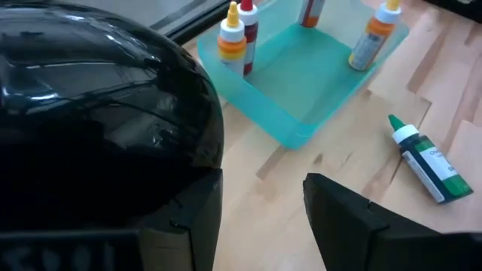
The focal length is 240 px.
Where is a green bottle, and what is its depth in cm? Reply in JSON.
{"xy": [444, 183], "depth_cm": 26.2}
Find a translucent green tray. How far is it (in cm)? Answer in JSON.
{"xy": [302, 82], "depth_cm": 36.7}
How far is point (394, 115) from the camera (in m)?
0.34
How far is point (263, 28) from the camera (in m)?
0.40
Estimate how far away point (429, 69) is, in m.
0.40
